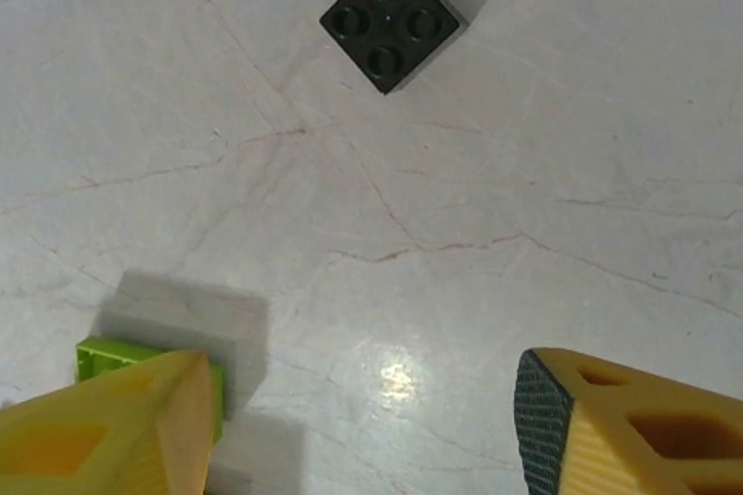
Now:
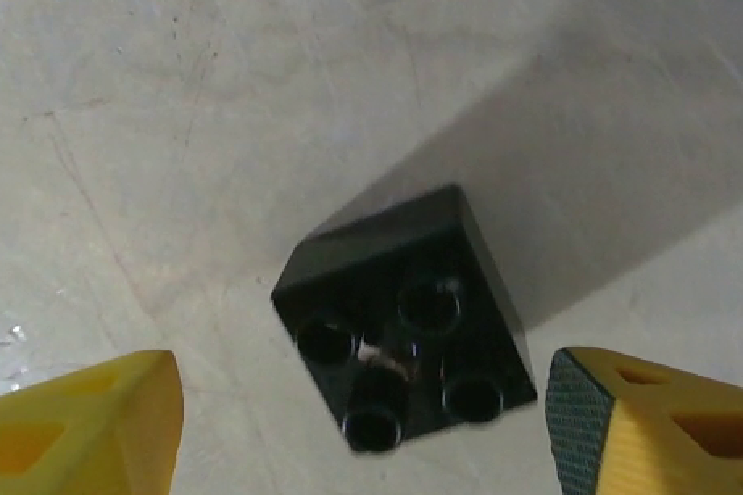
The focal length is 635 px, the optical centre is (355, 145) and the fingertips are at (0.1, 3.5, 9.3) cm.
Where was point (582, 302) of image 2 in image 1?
out of view
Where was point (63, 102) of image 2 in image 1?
out of view
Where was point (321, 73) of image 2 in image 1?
out of view
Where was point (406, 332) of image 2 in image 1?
[381, 8]
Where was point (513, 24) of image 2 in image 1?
out of view
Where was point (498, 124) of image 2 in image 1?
out of view
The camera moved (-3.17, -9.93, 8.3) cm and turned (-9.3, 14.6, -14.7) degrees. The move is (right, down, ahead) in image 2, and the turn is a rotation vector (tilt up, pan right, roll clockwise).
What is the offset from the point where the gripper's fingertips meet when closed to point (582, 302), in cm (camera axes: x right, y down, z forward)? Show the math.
In image 1: out of view, so can't triangulate
Depth: about 11.0 cm
Right of the camera = (x - centre x) * depth / focal length = (582 - 355) * 11.0 / 635 = 3.9 cm
Down from the camera = (y - centre y) * depth / focal length = (302 - 145) * 11.0 / 635 = 2.7 cm
Offset = (right, down, depth) - fingertips = (3.9, 2.7, 11.0) - (0.1, 3.5, 9.3) = (3.8, -0.8, 1.7) cm
Between the fingers? no
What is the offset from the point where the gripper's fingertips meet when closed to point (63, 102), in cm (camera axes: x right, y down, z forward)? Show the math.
In image 1: out of view, so can't triangulate
Depth: about 11.2 cm
Right of the camera = (x - centre x) * depth / focal length = (63 - 355) * 11.2 / 635 = -5.2 cm
Down from the camera = (y - centre y) * depth / focal length = (102 - 145) * 11.2 / 635 = -0.8 cm
Offset = (right, down, depth) - fingertips = (-5.2, -0.8, 11.2) - (0.1, 3.5, 9.3) = (-5.3, -4.3, 1.9) cm
Between the fingers? no
